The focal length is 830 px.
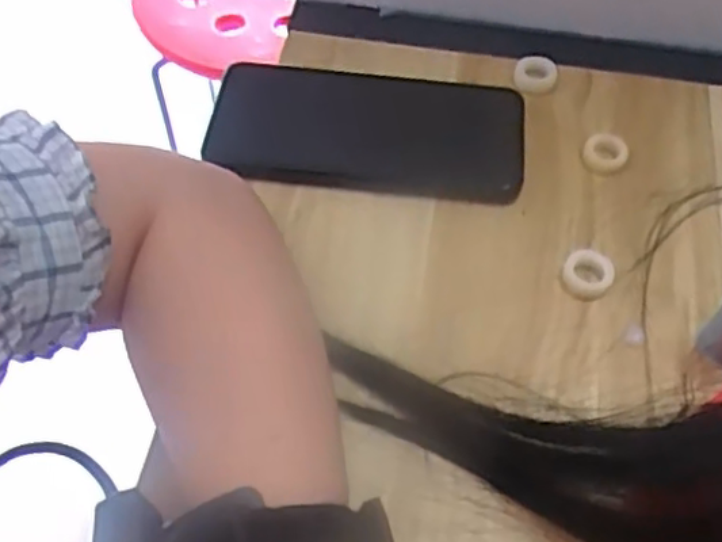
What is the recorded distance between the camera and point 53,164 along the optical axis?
0.987ft

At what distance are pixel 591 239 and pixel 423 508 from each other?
158mm

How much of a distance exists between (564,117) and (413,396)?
185 mm

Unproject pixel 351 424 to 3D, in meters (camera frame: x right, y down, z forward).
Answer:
(-0.004, 0.064, 0.346)

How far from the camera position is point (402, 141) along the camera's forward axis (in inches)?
18.83

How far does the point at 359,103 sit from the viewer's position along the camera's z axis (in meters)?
0.468

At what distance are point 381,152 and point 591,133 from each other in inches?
4.67

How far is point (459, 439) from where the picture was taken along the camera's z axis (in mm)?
336

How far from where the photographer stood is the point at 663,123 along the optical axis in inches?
17.26

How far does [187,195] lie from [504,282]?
151 mm

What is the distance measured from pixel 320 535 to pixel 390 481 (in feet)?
0.239

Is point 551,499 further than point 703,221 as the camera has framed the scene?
No

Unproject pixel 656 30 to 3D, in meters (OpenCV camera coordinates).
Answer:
(0.165, -0.134, 0.458)

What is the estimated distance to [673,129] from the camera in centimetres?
43.4

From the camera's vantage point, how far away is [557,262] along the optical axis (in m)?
0.391

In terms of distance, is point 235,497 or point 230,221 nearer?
point 235,497

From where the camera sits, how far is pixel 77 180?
297 mm

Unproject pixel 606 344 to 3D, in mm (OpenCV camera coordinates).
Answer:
(109, 33, 366)

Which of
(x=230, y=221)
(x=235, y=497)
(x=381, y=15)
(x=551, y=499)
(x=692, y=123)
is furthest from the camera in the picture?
(x=381, y=15)

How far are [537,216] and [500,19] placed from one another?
0.447 ft

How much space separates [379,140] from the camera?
1.587 feet

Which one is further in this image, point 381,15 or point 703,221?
point 381,15

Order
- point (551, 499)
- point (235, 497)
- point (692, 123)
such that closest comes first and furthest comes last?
1. point (235, 497)
2. point (551, 499)
3. point (692, 123)
